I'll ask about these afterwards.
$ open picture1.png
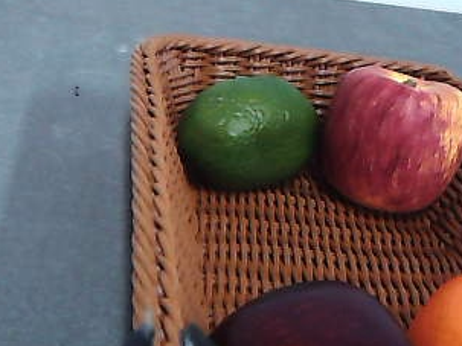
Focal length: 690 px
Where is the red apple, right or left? right
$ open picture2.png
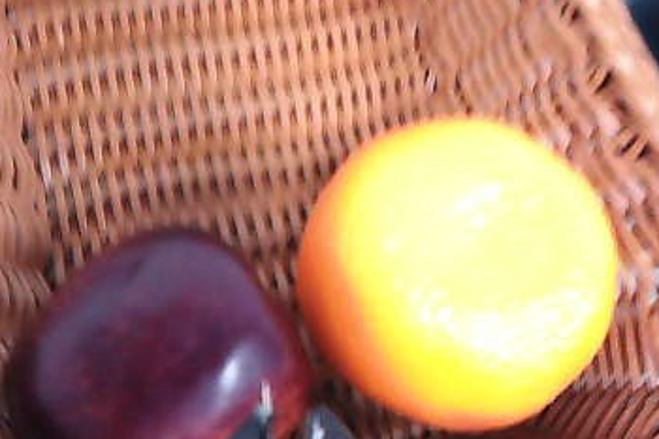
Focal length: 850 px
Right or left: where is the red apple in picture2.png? left
